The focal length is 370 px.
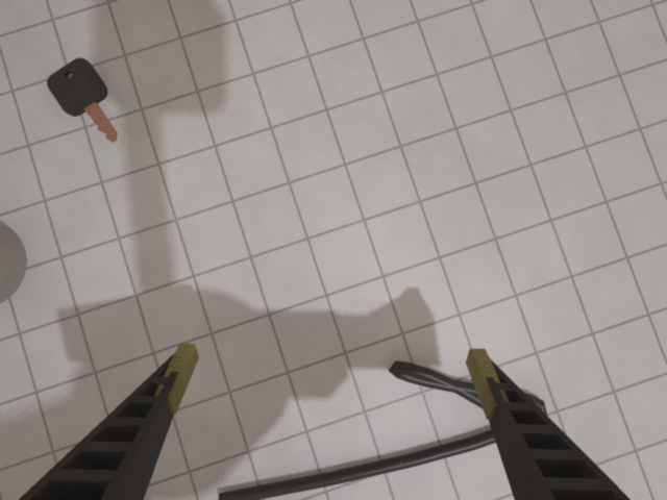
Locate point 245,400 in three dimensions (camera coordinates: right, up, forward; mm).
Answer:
(-45, -77, 188)

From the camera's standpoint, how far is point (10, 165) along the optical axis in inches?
7.63

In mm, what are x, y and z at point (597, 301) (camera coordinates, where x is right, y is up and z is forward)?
(138, -27, 191)

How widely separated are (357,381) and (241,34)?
194mm

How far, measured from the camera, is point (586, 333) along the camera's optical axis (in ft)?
0.625

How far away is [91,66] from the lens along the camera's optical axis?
194 mm

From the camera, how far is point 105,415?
0.614 ft

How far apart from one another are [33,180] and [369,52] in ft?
0.625

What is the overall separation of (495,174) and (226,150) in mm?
143

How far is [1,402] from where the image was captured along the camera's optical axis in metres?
0.187

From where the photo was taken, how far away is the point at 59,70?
194 millimetres

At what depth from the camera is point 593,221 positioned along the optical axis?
0.194m

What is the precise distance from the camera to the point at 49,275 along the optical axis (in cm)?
19.1

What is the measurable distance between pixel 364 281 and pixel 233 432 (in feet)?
0.333

